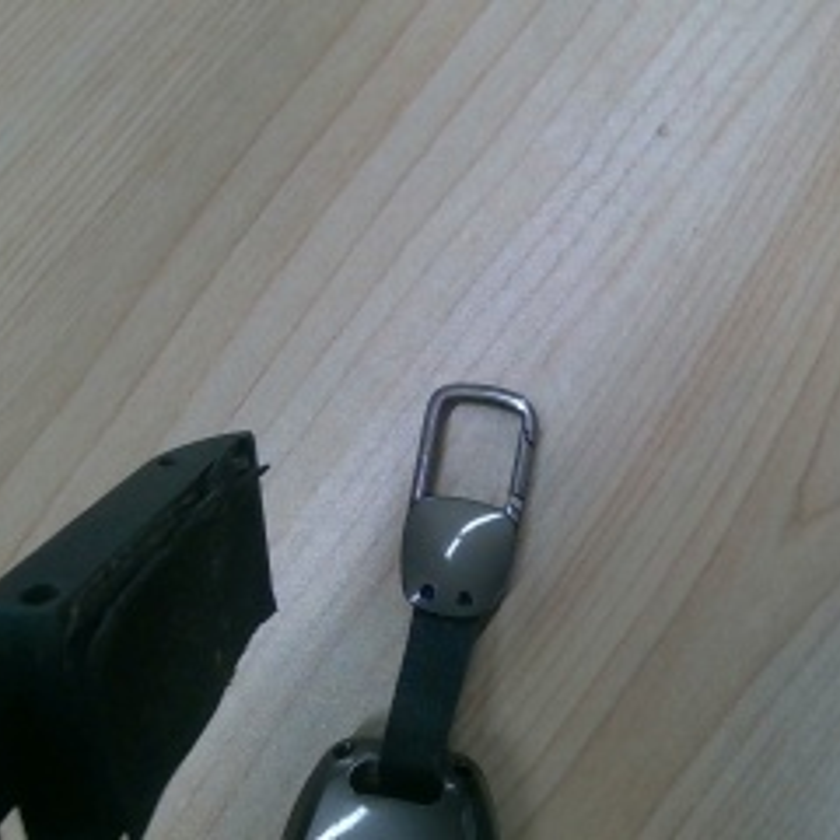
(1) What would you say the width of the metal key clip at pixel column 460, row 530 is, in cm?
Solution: 2.0 cm
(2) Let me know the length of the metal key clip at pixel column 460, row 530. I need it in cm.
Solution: 4.3 cm
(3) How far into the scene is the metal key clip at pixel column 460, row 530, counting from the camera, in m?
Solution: 0.137 m
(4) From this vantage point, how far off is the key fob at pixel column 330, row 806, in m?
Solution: 0.128 m
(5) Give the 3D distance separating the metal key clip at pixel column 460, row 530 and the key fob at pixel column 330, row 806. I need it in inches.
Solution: 2.0 in
